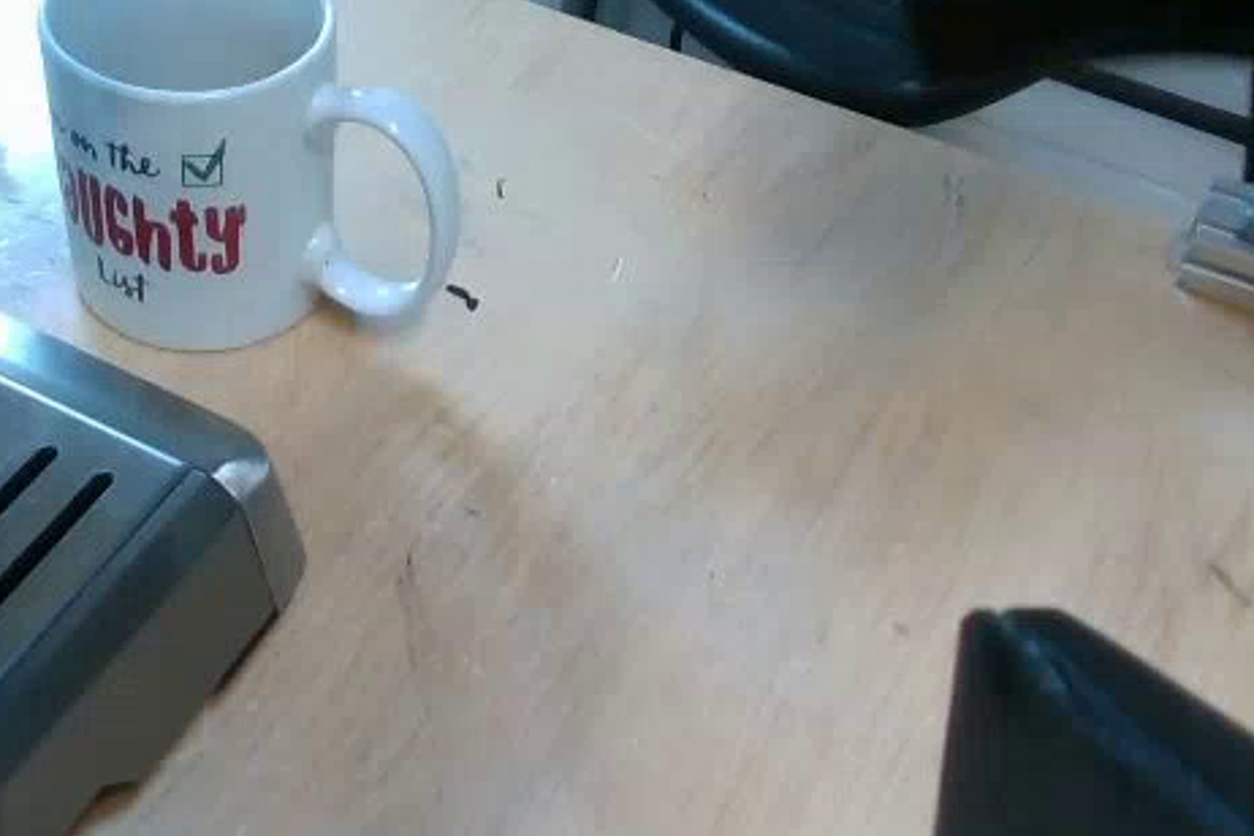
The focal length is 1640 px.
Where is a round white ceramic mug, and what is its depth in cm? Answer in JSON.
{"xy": [191, 55], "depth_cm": 49.2}
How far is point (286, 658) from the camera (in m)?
0.414
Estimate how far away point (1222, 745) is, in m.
0.094
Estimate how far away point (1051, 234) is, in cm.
54.9
